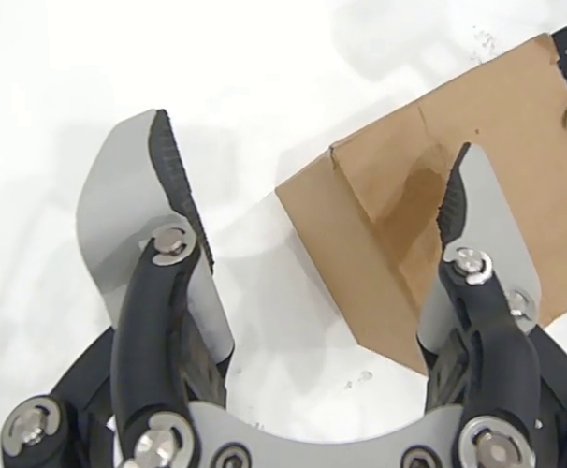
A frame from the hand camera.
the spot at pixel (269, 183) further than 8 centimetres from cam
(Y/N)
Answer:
Y
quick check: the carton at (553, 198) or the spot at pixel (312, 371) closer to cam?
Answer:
The carton at (553, 198)
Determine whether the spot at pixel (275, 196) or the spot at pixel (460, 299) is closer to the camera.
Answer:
The spot at pixel (460, 299)
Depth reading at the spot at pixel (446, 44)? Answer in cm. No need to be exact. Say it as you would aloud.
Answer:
Twenty-three centimetres
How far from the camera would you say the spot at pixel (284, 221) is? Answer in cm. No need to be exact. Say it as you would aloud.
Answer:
Twenty centimetres
